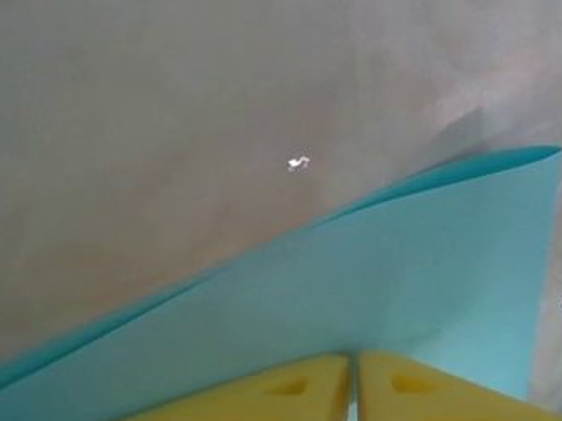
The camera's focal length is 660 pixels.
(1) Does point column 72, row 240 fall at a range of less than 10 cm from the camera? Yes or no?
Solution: Yes.
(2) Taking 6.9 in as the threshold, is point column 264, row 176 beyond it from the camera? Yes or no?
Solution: No.
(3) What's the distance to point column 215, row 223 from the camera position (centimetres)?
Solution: 7.1 cm.
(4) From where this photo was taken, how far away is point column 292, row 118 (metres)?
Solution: 0.069 m.
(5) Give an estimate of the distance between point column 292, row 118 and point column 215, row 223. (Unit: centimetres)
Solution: 1.4 cm.
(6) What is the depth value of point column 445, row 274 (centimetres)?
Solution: 9.4 cm.
